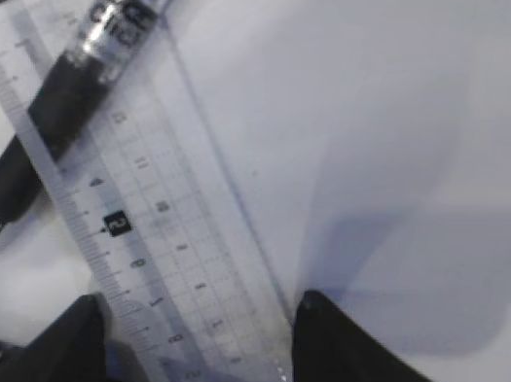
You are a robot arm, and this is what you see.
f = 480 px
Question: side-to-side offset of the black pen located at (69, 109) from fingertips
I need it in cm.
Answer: 2.8 cm to the left

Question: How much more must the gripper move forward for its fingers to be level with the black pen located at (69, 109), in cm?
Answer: 0.8 cm

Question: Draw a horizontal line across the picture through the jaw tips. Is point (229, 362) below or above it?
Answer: below

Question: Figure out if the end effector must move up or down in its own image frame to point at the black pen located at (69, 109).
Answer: up

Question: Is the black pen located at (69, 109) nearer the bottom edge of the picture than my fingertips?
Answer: no

